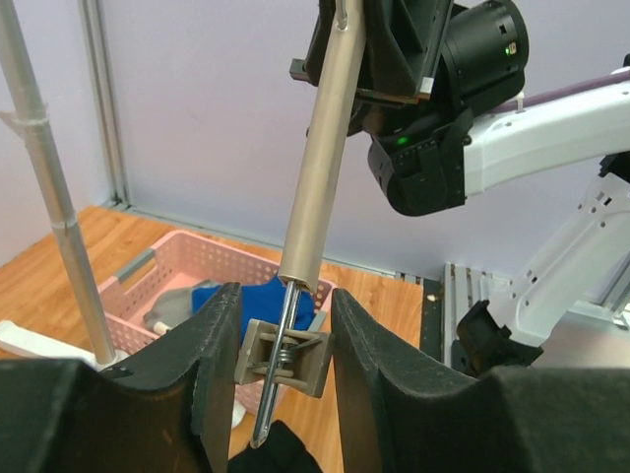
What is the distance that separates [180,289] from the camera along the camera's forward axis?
0.672 meters

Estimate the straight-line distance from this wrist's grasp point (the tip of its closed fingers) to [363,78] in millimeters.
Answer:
123

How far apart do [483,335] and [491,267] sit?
14.71 inches

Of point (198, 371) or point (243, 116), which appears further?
point (243, 116)

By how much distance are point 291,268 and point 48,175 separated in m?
0.321

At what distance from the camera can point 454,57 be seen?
0.296m

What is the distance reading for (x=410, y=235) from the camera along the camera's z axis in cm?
84.5

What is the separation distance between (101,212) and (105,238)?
10.1 cm

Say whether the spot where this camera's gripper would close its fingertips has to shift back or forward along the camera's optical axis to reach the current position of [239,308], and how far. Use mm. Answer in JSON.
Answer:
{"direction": "back", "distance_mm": 33}

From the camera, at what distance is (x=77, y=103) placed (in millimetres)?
785

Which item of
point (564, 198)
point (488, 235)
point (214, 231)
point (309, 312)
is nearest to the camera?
point (309, 312)

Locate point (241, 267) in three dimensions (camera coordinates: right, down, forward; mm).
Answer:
(-119, 50, 681)

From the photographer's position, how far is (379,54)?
0.189 metres

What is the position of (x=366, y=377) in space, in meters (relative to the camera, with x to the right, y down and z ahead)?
(0.009, 0.024, 0.072)

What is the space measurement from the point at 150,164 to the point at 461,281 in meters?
0.683

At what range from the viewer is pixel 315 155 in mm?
142

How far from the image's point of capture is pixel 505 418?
3.3cm

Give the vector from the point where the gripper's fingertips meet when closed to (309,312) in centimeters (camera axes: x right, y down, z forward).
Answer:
(0.0, 8.5, 43.9)

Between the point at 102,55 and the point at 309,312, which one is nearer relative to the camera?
the point at 309,312

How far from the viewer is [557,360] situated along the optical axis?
0.667m

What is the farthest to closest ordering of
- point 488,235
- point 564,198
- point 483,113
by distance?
point 488,235 > point 564,198 > point 483,113

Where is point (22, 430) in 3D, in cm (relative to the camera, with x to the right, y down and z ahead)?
(-2.2, 1.5, 3.0)

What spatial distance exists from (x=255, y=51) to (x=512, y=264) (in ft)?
2.013

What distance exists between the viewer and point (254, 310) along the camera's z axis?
0.557 m

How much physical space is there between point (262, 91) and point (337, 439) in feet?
1.900

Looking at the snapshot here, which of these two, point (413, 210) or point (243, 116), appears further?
point (243, 116)

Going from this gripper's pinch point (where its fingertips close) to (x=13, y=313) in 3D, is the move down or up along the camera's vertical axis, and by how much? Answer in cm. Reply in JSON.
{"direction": "down", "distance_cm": 9.6}
